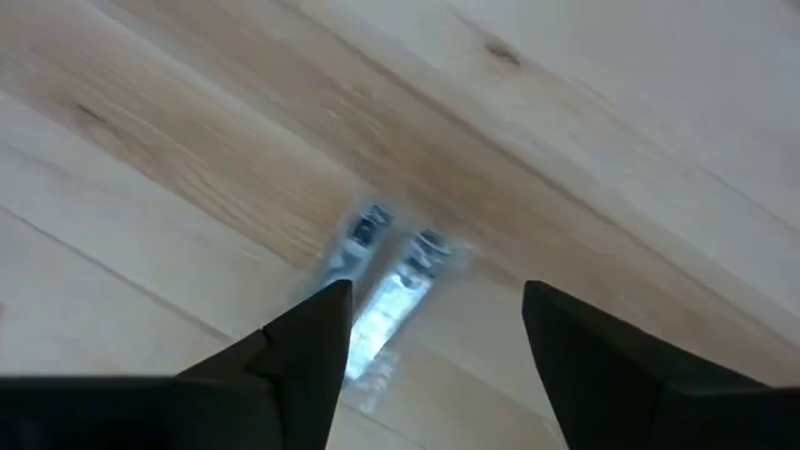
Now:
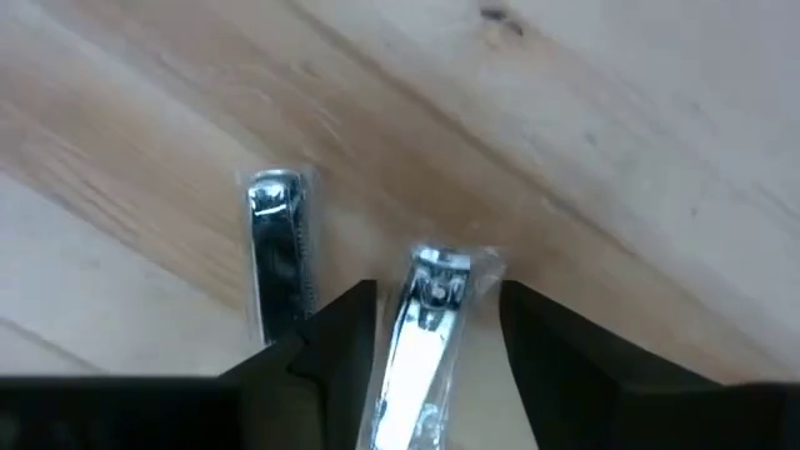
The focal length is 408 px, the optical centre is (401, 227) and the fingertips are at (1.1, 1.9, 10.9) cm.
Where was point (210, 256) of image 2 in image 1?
[294, 235]
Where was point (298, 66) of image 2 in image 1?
[356, 90]
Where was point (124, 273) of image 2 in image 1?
[225, 247]
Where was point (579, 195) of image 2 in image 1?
[570, 180]
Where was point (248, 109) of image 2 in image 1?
[321, 123]
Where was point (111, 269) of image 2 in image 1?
[216, 244]
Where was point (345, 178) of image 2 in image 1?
[392, 170]
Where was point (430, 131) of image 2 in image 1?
[453, 135]
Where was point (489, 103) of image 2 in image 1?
[496, 113]
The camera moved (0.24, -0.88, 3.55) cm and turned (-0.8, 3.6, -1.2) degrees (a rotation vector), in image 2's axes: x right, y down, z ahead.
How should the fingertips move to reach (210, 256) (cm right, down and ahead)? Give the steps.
Match in image 1: (294, 235)
Lens distortion: small
Corrected for the turn = (294, 235) rotated by (0.8, -3.6, 1.2) degrees = (266, 227)
Disparity in x = 266 - 210 = 56 px
Pixels from centre = 266 - 401 = -135 px
Depth = (focal length * move right - pixels from centre * move ahead) / disparity = (408 * 0.24 - (-135) * 3.55) / 56 = (97.92 - (-479.25)) / 56 = 577.17 / 56 = 10.3 cm
Right of the camera = (x - centre x) * depth / focal length = (210 - 401) * 10.3 / 408 = -4.8 cm
Down from the camera = (y - centre y) * depth / focal length = (256 - 227) * 10.3 / 408 = 0.7 cm
Offset = (right, down, depth) - fingertips = (-4.8, 0.7, 10.3) - (1.1, 1.9, 10.9) = (-5.9, -1.2, -0.6) cm
If I closed now, would that point be between the fingertips? no
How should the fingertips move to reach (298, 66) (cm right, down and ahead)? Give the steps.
Match in image 1: (356, 90)
Lens distortion: small
Corrected for the turn = (356, 90) rotated by (0.8, -3.6, 1.2) degrees = (333, 81)
Disparity in x = 333 - 298 = 35 px
Pixels from centre = 333 - 401 = -68 px
Depth = (focal length * move right - pixels from centre * move ahead) / disparity = (408 * 0.24 - (-68) * 3.55) / 35 = (97.92 - (-241.4)) / 35 = 339.32 / 35 = 9.7 cm
Right of the camera = (x - centre x) * depth / focal length = (298 - 401) * 9.7 / 408 = -2.4 cm
Down from the camera = (y - centre y) * depth / focal length = (66 - 227) * 9.7 / 408 = -3.8 cm
Offset = (right, down, depth) - fingertips = (-2.4, -3.8, 9.7) - (1.1, 1.9, 10.9) = (-3.5, -5.7, -1.2) cm
If I closed now, would that point be between the fingertips? no
